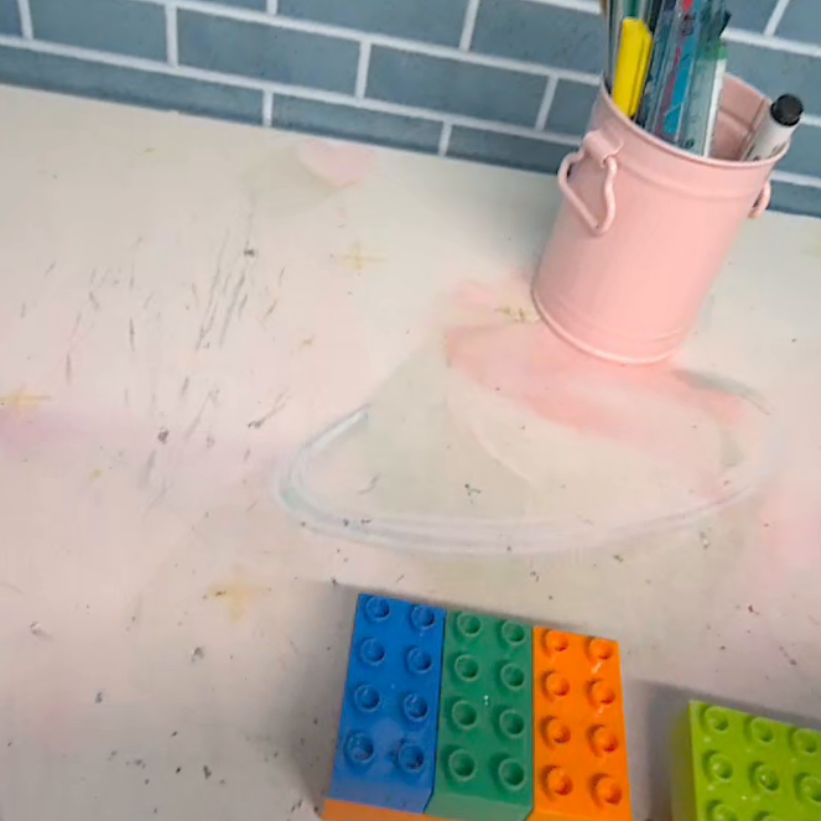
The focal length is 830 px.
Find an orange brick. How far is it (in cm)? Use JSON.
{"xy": [581, 810], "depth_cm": 26.5}
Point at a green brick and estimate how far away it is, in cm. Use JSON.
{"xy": [482, 790], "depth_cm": 26.3}
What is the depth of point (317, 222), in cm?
49.5
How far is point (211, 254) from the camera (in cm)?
46.4
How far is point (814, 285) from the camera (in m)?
0.54
